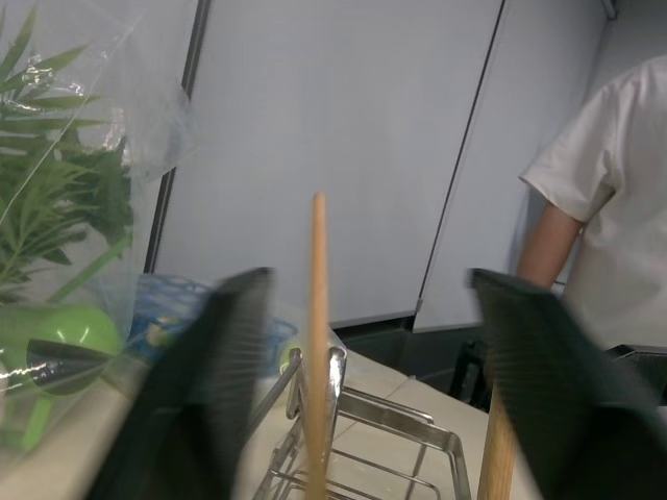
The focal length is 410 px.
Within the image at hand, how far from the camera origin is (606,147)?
0.69 meters

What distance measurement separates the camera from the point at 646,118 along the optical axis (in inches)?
25.78

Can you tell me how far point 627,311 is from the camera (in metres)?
0.66

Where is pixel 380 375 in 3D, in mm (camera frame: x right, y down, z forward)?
(76, 201, 666)

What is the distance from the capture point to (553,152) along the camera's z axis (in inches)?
29.44

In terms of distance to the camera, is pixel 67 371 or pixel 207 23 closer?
pixel 67 371

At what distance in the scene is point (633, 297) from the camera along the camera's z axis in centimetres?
64.9

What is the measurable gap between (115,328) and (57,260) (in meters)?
0.07

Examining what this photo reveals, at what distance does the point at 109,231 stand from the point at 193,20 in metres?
0.62

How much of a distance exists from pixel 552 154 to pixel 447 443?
68.9 cm

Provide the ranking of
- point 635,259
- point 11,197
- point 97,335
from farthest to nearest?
1. point 635,259
2. point 97,335
3. point 11,197

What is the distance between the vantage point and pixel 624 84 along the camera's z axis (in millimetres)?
684

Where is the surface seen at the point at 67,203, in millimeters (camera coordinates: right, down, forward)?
(-181, -33, 275)

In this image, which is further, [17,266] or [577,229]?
[577,229]

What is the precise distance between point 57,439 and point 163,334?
12.2cm

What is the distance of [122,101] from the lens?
26.9cm

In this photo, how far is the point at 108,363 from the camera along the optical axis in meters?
0.33
